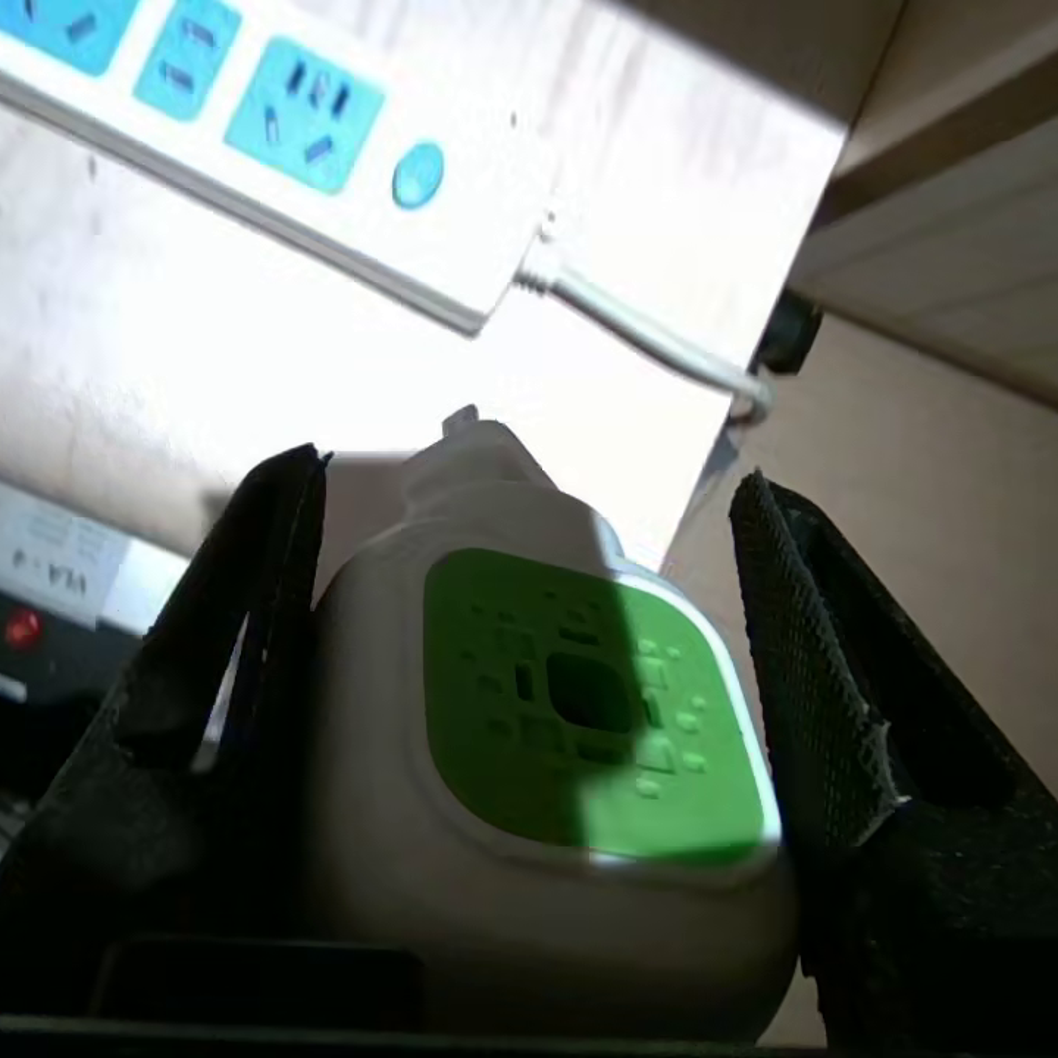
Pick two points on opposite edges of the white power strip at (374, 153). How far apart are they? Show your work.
Actual size ≈ 5.4 cm
Opposite edges: (323, 257), (413, 77)
Size in the image = √((413 - 323)² + (257 - 77)²) = 201 px
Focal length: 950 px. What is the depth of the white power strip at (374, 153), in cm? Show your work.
Distance from the camera = focal length × actual size / size in the image = 950 × 5.4 / 201 = 25.5 cm
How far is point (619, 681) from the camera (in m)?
0.094
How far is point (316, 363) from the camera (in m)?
0.287
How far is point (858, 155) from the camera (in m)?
0.296
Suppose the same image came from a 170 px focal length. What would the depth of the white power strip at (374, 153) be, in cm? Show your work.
Distance from the camera = focal length × actual size / size in the image = 170 × 5.4 / 201 = 4.6 cm
